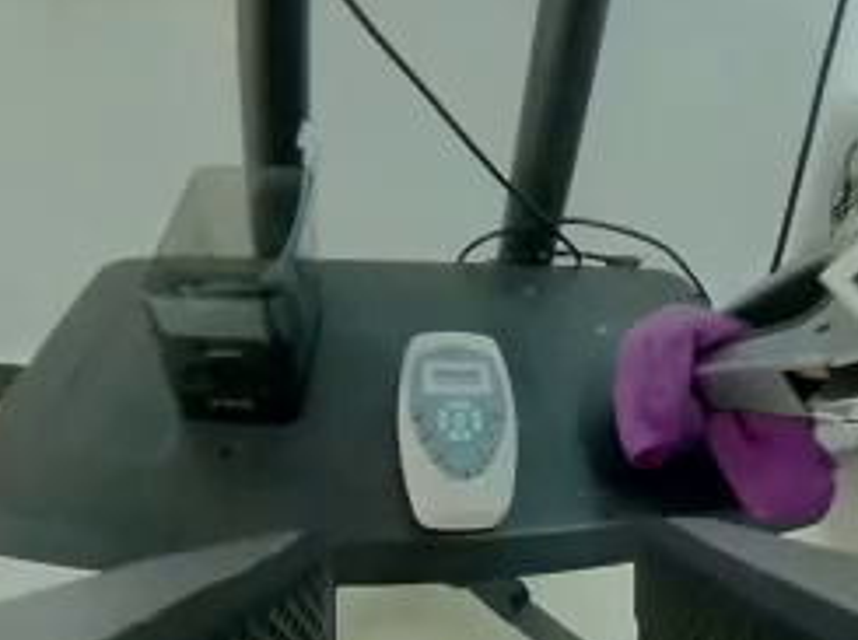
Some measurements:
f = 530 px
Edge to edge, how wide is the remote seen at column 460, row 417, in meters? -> ~0.056 meters.
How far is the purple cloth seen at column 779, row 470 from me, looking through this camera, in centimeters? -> ~24.7 centimeters.
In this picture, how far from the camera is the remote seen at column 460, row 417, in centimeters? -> ~25.1 centimeters.
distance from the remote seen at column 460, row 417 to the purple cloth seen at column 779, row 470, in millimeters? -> ~169 millimeters.
